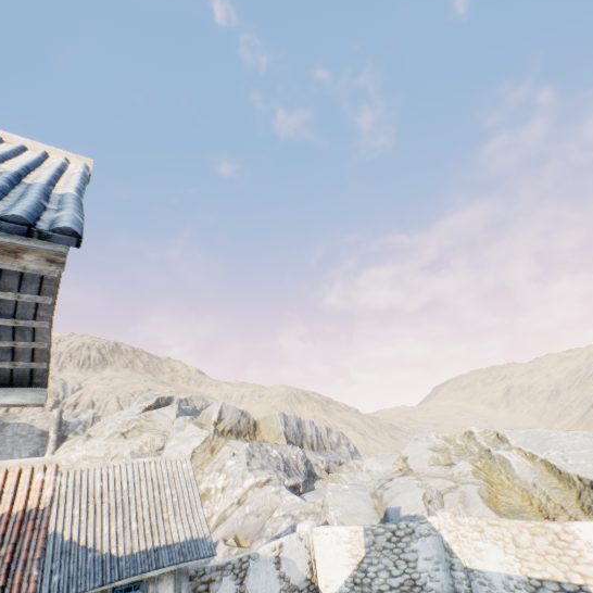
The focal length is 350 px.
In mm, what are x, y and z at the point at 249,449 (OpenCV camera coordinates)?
(-3641, 11926, 27112)

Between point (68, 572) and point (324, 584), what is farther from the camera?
point (324, 584)

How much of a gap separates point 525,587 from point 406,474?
11.7 meters

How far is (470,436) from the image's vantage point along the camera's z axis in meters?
22.4

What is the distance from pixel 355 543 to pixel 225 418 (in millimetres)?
23501

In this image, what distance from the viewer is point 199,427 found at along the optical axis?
34515 millimetres

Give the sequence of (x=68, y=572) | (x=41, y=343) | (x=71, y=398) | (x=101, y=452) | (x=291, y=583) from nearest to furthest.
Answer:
1. (x=41, y=343)
2. (x=68, y=572)
3. (x=291, y=583)
4. (x=101, y=452)
5. (x=71, y=398)

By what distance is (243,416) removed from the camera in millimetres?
36942

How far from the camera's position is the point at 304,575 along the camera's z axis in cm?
1365

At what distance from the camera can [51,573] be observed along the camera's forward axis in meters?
8.84

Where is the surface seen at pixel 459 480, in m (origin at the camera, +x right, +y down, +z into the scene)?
(8.50, 9.58, 17.77)

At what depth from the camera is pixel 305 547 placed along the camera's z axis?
14.2 metres

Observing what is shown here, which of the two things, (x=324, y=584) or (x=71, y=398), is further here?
(x=71, y=398)

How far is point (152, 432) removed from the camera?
38.4 meters

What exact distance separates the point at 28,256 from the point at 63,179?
216cm

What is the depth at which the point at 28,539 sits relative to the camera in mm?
6362

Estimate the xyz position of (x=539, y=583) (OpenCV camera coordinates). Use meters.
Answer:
(7.48, 8.85, 10.45)

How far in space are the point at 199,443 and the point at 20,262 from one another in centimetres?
3437

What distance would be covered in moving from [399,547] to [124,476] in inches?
420

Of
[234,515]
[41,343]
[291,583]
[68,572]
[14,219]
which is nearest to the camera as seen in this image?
[14,219]

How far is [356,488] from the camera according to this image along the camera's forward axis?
19.2 m

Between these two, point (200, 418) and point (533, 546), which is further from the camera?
point (200, 418)

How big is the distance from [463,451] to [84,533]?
2048cm
